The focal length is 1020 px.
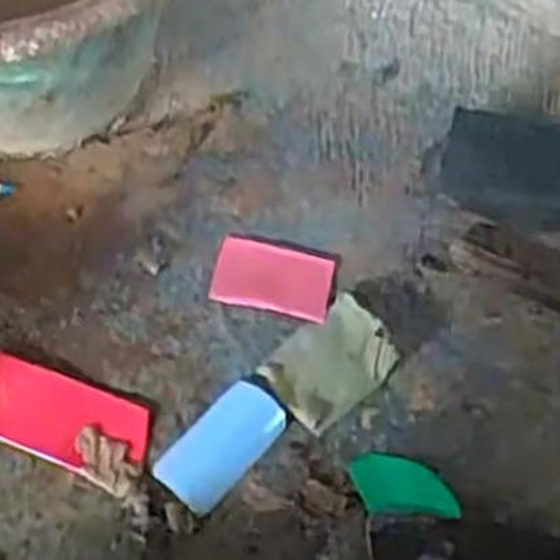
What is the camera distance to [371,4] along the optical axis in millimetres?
767

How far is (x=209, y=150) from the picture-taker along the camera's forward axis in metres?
0.68

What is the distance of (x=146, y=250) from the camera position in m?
0.64

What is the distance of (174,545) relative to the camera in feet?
1.81

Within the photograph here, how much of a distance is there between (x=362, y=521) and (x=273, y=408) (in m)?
0.08

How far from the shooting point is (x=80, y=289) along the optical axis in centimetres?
62.5

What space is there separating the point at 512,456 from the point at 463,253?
130 mm

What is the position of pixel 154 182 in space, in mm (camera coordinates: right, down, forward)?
(-83, -64, 671)

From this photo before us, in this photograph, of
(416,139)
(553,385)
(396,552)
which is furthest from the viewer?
(416,139)

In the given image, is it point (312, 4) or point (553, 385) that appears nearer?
point (553, 385)

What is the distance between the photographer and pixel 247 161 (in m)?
0.68

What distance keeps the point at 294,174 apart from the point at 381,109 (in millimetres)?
88

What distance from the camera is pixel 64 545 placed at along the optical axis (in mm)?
551

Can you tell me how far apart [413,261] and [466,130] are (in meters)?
0.09

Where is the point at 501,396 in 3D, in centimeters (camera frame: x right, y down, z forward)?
(12.7, 6.6, 60.8)

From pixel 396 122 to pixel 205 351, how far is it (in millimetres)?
220

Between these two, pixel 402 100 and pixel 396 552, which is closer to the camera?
pixel 396 552

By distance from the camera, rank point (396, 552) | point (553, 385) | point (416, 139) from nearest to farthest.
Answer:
point (396, 552), point (553, 385), point (416, 139)

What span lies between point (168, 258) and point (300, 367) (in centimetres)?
10.7

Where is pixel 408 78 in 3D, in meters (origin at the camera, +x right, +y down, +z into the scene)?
(0.092, -0.144, 0.726)

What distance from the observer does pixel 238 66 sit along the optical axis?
2.393 ft

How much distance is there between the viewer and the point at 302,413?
1.952 ft
